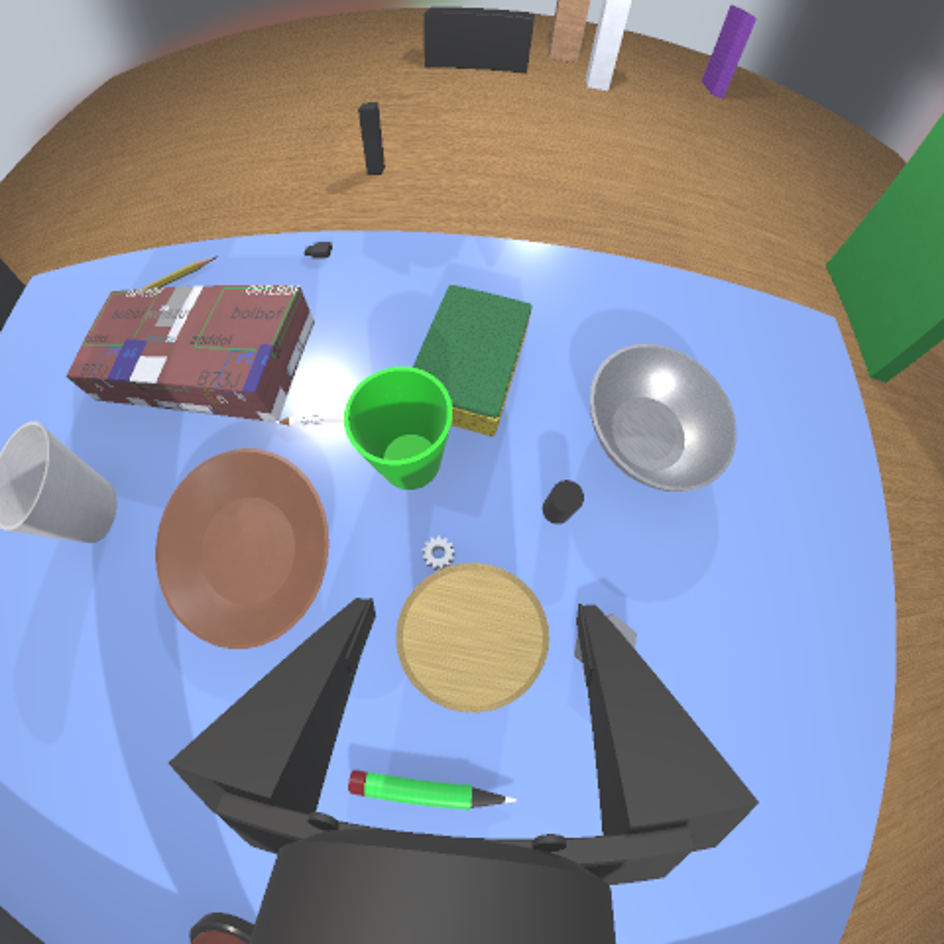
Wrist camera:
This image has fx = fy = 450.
What is the remaining forward travel for the fingers to reach the can at (472,638)?
5.0 centimeters ahead.
Relative to where the hand is now, is the cylinder at (563,502) left or right?
Right, no doubt.
How far must I translate sideways so my jaws align with the cup at (400,423)?
That's 7.2 centimeters left.
Along the approach axis only, how far from the fingertips to the sponge at (474,353)?
I'd say 24.0 centimeters.
How far sideways must you move the gripper to be aligned with the pencil at (313,419)?
14.8 centimeters left, more or less.
would 30 centimeters of forward travel leave the gripper short of the cylinder at (563,502)
Return a boolean.
False
How much should the hand move in the plane normal to the approach direction to point right at the marker at (421,791)?
Slide 4.3 centimeters left and 20.5 centimeters down.
quick check: the plate at (242,547) left or right of the tool tip
That's left.
